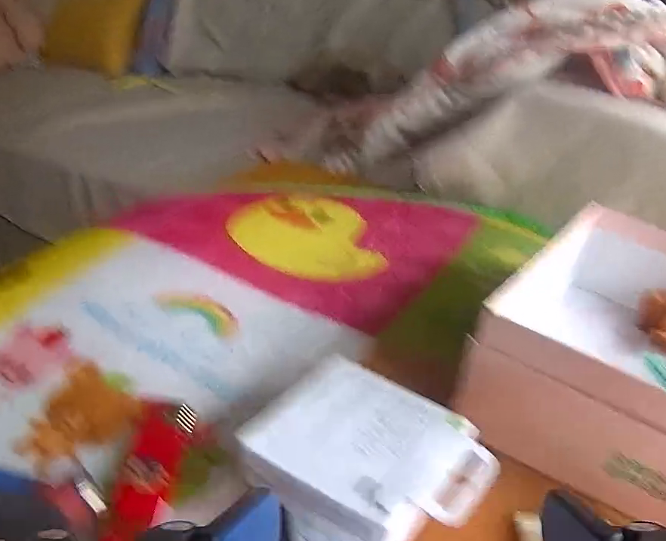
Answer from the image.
distance camera to point x=523, y=310	28.9 centimeters
point x=177, y=388/point x=528, y=453 farther from lens	point x=177, y=388
farther target (point x=561, y=96, point x=220, y=539)	point x=561, y=96
distance camera to point x=10, y=245	109.1 centimeters
distance point x=10, y=245 to point x=354, y=143	86.7 centimeters
point x=354, y=143 camera range	62.6 centimeters
true distance point x=177, y=388 to point x=528, y=453	17.3 centimeters
est. distance point x=220, y=539 to point x=523, y=310	23.2 centimeters
